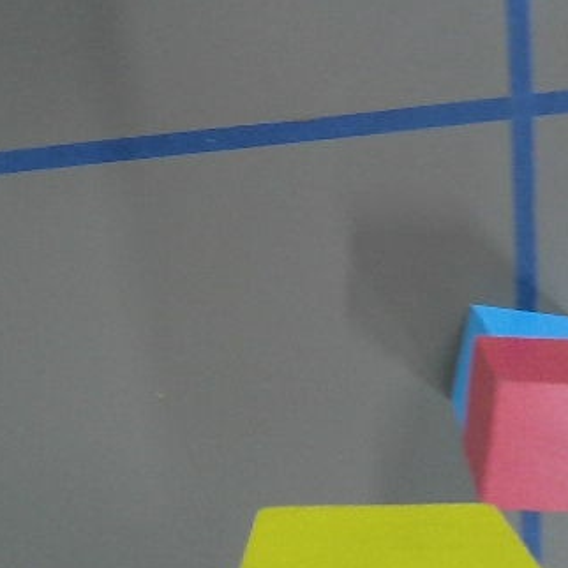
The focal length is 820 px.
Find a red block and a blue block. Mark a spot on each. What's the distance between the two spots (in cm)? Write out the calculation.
Red block: pixel (553, 401), depth ≈ 28.9 cm
Blue block: pixel (487, 320), depth ≈ 36.0 cm
Offset across the image ≈ 2.5 cm
Depth offset = 36.0 - 28.9 = 7.1 cm
Distance = √(offset across the image² + depth offset²) = √(2.5² + 7.1²) = 7.5 cm
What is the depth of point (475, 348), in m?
0.334
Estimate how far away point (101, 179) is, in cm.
36.3
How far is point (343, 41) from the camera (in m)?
0.351
